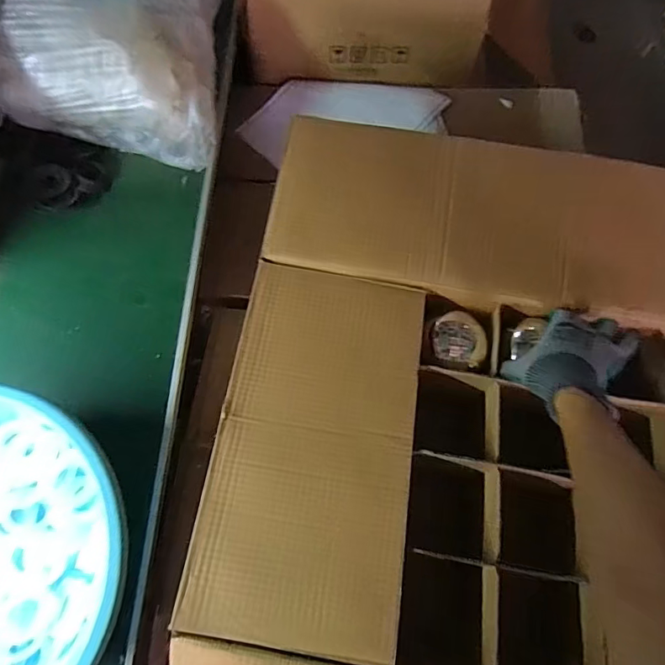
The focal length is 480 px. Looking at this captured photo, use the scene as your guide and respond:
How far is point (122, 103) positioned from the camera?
0.698m

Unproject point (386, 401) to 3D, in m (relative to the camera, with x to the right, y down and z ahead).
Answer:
(0.063, 0.083, 0.571)

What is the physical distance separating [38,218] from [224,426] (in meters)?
0.452

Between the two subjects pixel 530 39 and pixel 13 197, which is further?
pixel 530 39

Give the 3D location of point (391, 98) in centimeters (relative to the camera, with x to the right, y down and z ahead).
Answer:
(11.4, -46.0, 96.3)

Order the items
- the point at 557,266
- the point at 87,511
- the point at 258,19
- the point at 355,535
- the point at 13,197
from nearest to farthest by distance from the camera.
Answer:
the point at 355,535, the point at 87,511, the point at 557,266, the point at 13,197, the point at 258,19

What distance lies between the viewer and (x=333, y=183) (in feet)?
2.228

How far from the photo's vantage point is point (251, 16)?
87.1 cm

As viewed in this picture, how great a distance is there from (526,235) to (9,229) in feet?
2.453

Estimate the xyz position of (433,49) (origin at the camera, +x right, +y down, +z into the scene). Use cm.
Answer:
(18.9, -53.5, 93.2)

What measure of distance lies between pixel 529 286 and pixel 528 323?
0.059m

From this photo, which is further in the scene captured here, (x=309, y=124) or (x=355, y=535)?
(x=309, y=124)

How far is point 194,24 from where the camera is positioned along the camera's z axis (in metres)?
0.713

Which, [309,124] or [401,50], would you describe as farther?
[401,50]

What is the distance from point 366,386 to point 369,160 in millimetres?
332

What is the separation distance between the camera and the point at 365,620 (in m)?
0.466

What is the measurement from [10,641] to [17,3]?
32.29 inches

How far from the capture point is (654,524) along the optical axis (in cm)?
32.0

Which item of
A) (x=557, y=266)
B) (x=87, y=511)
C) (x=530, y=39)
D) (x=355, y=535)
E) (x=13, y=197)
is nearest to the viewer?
(x=355, y=535)

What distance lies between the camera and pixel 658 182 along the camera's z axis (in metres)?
0.670

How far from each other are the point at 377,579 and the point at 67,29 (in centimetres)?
81.8

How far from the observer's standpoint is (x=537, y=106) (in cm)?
94.3

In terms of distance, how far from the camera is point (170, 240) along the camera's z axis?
724 mm
